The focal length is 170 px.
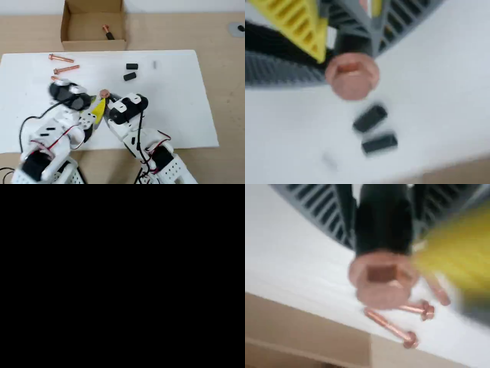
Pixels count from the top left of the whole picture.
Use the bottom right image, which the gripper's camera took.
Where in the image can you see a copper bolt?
(381, 280)

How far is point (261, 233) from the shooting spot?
0.249 metres

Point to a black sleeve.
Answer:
[383, 218]

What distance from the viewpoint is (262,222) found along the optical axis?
247mm

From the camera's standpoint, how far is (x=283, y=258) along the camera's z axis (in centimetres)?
26.3

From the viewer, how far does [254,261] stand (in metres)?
0.261

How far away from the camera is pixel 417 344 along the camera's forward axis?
0.220 metres

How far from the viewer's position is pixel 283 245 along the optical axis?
10.18 inches
